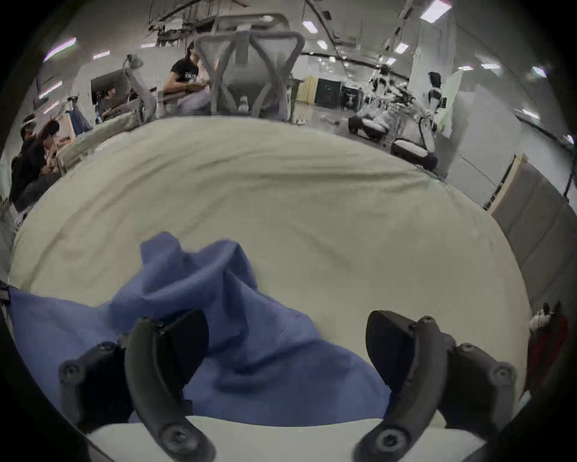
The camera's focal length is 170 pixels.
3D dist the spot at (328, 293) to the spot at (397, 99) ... 314.6 centimetres.
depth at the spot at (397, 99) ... 177.1 centimetres.
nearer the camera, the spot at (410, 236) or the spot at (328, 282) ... The spot at (328, 282).
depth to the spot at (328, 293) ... 14.1 centimetres.
